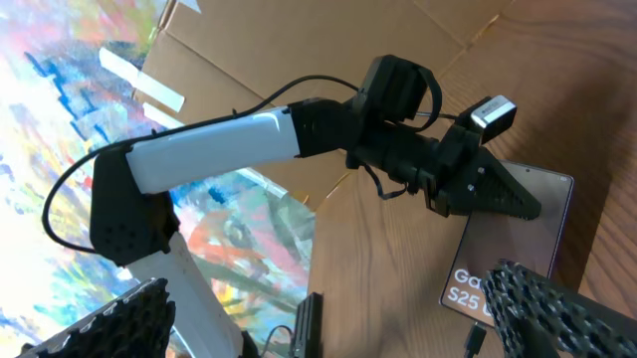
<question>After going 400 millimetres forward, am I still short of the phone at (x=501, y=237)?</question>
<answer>nope</answer>
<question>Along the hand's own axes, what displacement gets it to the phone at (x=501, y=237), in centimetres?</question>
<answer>right 18 centimetres; down 11 centimetres; forward 19 centimetres</answer>
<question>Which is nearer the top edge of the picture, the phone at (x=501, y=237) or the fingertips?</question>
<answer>the phone at (x=501, y=237)</answer>
